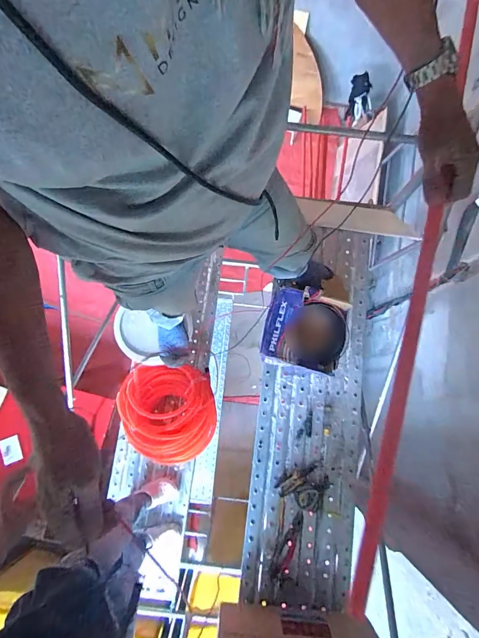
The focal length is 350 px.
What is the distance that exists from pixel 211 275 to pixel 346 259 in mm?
710

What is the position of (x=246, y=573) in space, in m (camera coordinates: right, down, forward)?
(0.025, 0.934, 1.283)

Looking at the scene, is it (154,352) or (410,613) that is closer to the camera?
(154,352)

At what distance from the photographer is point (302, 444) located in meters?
1.328

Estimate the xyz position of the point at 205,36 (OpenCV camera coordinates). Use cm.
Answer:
(-2.2, -18.3, 22.6)

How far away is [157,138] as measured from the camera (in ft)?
0.829

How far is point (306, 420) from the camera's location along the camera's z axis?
134.0 centimetres

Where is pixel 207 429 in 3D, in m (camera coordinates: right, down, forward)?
(-0.144, 0.500, 1.581)

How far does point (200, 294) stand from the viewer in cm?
180.4

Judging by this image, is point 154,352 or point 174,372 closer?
point 154,352

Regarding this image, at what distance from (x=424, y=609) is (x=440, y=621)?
0.301ft

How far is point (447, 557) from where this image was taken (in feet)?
6.422

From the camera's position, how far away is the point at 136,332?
139.5cm

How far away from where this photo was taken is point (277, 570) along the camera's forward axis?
1.287 meters

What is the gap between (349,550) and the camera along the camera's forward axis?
4.322 feet

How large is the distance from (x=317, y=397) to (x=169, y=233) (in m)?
1.123

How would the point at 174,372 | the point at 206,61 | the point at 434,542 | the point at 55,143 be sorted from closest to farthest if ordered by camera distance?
the point at 55,143 < the point at 206,61 < the point at 174,372 < the point at 434,542

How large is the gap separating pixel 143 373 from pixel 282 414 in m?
0.671

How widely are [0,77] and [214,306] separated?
168.1 centimetres

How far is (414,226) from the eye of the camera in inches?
55.18

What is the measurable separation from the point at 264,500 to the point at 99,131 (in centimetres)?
135.4

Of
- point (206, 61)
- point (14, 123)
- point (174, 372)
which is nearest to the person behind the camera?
point (14, 123)

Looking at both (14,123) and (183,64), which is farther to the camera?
(183,64)
